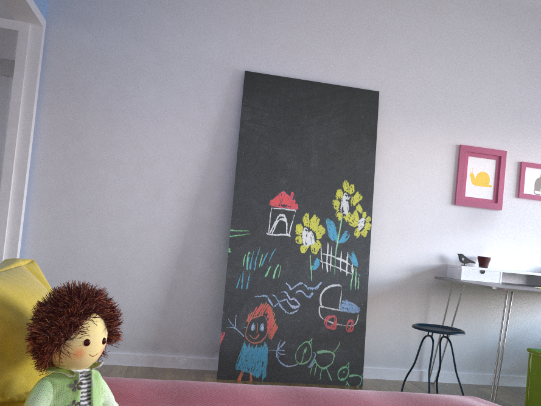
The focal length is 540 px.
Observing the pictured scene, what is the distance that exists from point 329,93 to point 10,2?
2010mm

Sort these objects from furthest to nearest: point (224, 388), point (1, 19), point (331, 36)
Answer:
1. point (331, 36)
2. point (1, 19)
3. point (224, 388)

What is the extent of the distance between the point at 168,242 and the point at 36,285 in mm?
2295

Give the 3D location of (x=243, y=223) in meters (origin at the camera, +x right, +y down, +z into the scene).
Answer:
(-0.17, 0.14, 3.50)

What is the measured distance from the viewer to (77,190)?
11.4ft

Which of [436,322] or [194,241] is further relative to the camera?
[436,322]

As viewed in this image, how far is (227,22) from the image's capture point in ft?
12.1

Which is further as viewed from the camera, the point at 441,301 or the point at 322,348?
the point at 441,301

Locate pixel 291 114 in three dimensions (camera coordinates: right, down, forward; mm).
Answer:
(140, -600, 3672)

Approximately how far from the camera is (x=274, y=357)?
11.2ft

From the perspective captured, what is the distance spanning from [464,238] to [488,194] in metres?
0.38

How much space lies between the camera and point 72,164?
3464 millimetres

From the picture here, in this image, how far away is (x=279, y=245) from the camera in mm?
3521

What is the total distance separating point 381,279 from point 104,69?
234 centimetres

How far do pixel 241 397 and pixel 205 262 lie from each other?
86.1 inches

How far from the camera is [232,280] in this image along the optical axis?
343 centimetres

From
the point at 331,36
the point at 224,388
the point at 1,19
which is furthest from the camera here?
the point at 331,36

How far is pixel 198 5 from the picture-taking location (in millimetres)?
3659

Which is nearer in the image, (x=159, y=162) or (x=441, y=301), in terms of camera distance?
(x=159, y=162)

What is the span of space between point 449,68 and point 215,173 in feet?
6.15

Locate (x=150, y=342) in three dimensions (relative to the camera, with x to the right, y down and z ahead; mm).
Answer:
(-785, 909, 3487)

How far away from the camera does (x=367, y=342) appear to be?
3.74 m

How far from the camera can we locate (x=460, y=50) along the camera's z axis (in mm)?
3977
